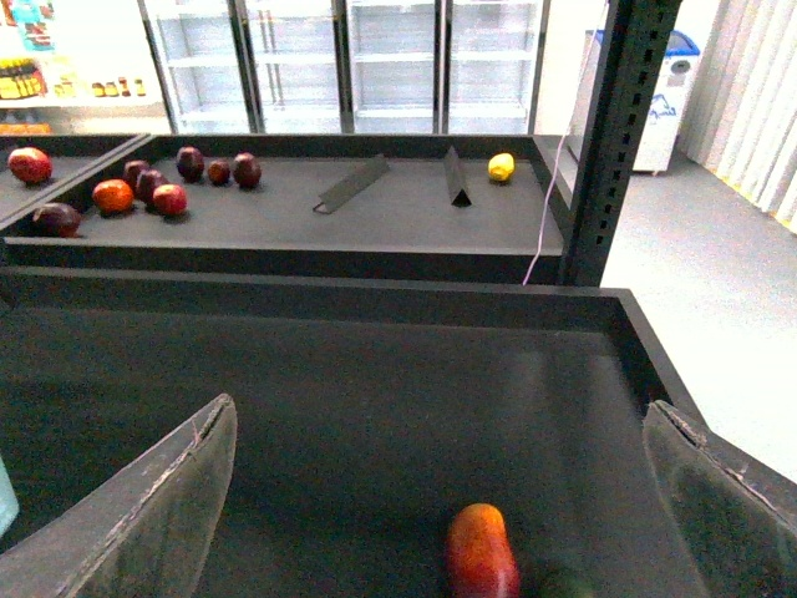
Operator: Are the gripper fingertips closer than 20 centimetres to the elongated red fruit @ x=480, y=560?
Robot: no
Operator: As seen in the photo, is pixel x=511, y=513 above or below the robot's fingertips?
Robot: below
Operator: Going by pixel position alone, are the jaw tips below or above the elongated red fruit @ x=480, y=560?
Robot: above
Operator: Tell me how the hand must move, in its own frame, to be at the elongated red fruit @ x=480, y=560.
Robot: right: 6.5 centimetres, then down: 35.1 centimetres, then forward: 19.4 centimetres
